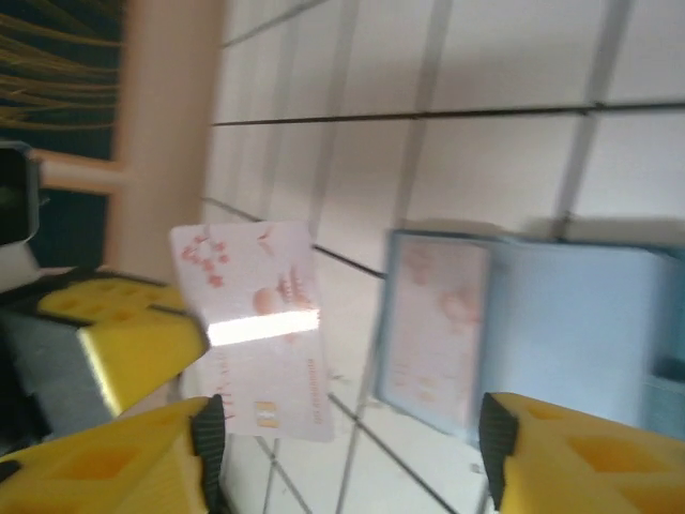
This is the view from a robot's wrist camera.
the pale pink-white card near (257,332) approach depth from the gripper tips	5.8 cm
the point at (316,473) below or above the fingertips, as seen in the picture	Below
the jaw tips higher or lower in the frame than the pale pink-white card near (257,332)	Lower
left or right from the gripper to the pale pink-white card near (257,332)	Left
